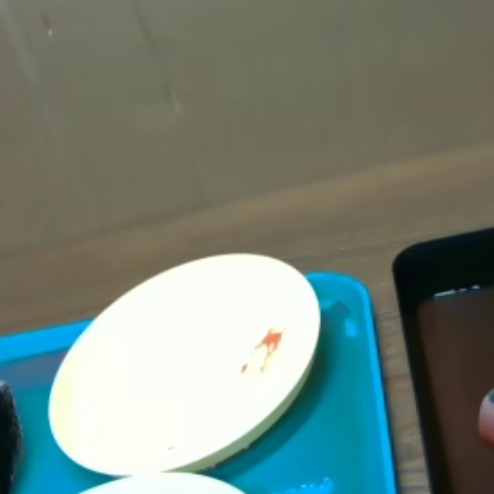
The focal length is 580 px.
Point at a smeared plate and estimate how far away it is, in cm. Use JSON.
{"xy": [186, 363], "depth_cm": 39.7}
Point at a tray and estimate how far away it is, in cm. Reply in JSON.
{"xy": [314, 470], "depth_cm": 29.9}
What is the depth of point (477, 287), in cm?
39.2
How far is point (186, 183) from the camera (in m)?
0.653
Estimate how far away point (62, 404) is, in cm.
37.0
